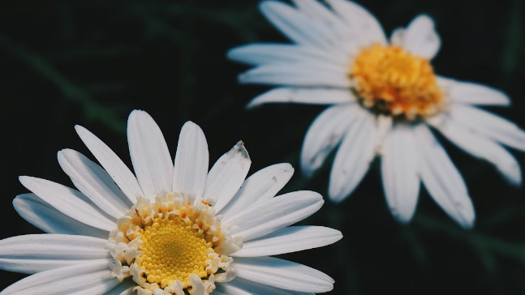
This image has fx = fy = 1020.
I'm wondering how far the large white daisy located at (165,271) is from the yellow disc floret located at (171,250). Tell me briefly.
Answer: ~0.1 inches
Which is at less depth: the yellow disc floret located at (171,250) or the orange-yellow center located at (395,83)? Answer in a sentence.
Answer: Pretty sure it's the yellow disc floret.
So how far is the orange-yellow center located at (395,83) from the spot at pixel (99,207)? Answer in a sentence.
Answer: I'd say 1.8 inches.
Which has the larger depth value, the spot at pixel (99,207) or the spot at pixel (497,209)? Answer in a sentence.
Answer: The more distant is the spot at pixel (497,209).
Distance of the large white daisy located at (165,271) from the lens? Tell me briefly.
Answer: Looks like 4.4 inches.
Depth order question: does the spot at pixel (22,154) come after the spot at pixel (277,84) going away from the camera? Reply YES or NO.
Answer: YES
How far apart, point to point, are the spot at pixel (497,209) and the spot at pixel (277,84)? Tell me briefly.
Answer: Around 2.3 inches.
